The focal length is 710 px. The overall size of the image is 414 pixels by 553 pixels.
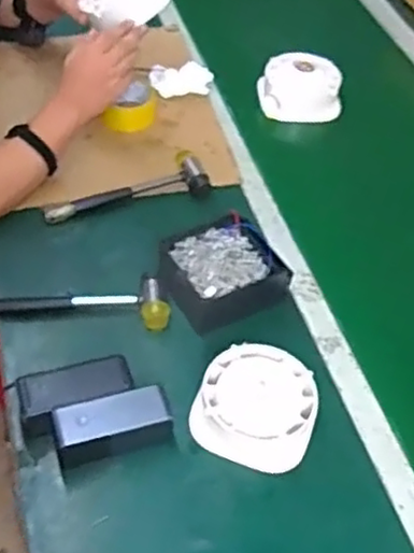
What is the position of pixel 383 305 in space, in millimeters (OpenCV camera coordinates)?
(234, 38, 962)

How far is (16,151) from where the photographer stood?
38.38 inches

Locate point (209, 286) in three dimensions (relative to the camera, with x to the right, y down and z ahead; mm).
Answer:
(2, 13, 892)

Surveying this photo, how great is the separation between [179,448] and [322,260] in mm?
375

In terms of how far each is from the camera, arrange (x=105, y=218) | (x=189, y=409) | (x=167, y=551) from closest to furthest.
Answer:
(x=167, y=551) → (x=189, y=409) → (x=105, y=218)

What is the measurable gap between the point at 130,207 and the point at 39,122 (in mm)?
179

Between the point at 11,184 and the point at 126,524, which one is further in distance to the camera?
the point at 11,184

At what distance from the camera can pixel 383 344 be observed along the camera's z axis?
3.036 feet

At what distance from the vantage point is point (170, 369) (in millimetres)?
875

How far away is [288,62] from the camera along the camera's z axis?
1208 millimetres

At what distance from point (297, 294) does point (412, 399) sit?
0.201 meters

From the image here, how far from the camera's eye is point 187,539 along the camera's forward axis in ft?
2.415

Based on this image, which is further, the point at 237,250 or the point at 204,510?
the point at 237,250

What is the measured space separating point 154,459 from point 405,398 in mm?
320

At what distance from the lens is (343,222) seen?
3.610 feet

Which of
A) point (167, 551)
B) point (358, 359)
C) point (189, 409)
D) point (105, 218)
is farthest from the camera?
point (105, 218)

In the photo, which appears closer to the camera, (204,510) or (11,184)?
(204,510)

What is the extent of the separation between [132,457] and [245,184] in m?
0.487

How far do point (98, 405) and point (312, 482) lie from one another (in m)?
0.251

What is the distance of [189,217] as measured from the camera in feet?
3.469

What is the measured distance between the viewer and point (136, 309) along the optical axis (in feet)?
3.025

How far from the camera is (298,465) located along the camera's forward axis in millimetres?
803

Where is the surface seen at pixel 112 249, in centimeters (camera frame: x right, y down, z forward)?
(-13.5, -3.9, 100.6)
